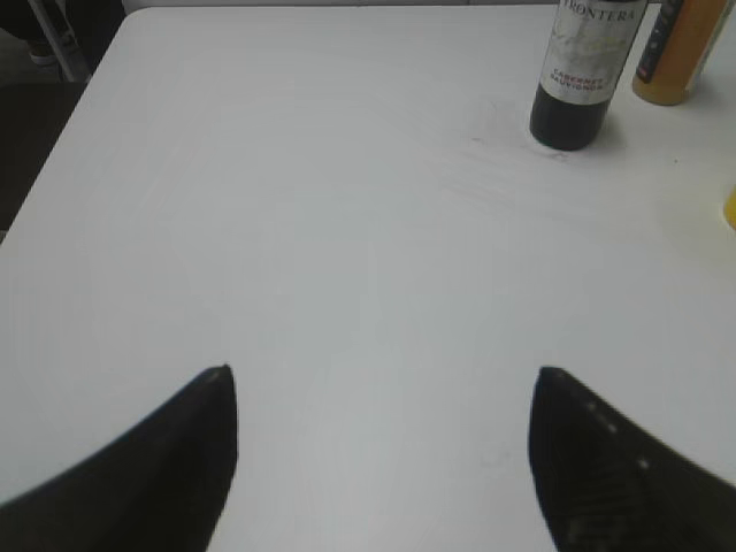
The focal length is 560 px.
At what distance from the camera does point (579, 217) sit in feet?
1.406

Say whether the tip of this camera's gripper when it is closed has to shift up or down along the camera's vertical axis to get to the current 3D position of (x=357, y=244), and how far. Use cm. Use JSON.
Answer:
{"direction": "up", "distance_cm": 4.4}

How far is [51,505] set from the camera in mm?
70

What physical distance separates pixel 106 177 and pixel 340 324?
246 millimetres

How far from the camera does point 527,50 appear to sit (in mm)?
578

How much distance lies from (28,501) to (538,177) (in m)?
0.437

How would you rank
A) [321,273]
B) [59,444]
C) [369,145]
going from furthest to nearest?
[369,145]
[321,273]
[59,444]

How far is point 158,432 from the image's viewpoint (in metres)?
0.089

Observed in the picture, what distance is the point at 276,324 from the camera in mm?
375

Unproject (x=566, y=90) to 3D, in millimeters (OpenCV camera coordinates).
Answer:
(149, -129, 434)

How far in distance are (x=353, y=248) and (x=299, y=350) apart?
0.091 meters

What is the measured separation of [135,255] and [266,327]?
0.397ft

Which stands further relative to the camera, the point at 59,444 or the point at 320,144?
the point at 320,144

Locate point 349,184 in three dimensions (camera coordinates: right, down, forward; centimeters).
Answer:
(-1.8, -6.1, 45.9)

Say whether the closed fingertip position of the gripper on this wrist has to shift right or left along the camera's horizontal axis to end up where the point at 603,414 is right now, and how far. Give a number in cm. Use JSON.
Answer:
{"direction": "right", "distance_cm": 3.7}

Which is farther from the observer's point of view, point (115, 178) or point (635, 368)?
point (115, 178)

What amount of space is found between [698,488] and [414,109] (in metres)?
0.475

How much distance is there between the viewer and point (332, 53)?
58.2 centimetres

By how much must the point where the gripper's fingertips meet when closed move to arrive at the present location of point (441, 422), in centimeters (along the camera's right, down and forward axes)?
(3.8, 6.2, 20.9)

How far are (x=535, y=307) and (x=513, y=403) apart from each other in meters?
0.072

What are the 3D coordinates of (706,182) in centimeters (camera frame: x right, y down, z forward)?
(26.5, -6.1, 45.0)

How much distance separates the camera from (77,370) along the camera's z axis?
14.03 inches

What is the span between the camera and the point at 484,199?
444 mm

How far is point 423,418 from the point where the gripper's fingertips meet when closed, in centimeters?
22.2

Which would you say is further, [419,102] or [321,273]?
[419,102]

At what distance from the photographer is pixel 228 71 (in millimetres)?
565

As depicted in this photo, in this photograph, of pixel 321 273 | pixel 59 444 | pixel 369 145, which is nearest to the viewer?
pixel 59 444
